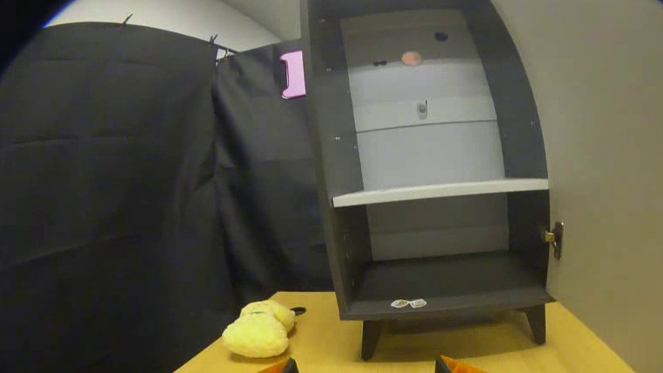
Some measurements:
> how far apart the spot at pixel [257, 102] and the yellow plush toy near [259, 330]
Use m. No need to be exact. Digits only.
1.03
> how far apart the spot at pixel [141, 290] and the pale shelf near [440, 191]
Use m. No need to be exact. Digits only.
0.91
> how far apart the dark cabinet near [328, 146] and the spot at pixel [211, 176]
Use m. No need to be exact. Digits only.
0.78
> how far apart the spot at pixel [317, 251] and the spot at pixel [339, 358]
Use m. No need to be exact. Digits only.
0.57
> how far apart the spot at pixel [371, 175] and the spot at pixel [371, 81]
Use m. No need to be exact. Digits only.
0.28
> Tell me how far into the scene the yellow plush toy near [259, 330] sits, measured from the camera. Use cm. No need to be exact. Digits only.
43
